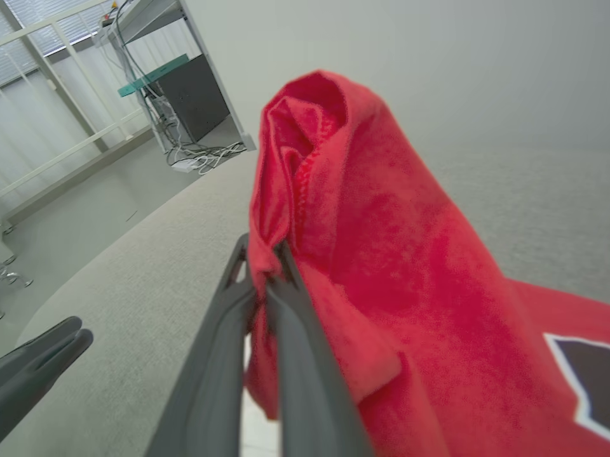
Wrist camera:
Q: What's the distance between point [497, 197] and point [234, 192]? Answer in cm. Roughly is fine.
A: 29 cm or so.
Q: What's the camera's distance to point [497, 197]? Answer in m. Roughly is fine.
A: 0.27 m, roughly.
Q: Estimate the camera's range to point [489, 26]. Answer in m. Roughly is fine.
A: It's roughly 0.49 m from the lens.
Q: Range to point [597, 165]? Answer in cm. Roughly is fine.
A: It's about 28 cm away.
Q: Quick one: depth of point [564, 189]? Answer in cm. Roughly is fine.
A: Roughly 26 cm.
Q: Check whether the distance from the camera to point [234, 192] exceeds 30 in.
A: No.
